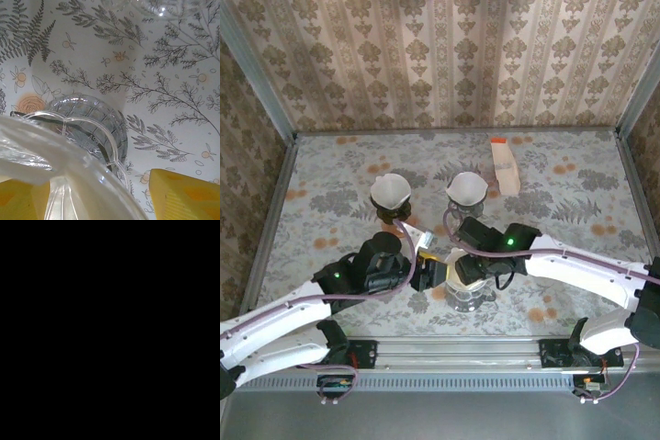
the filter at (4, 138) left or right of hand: Left
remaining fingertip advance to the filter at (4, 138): 110 mm
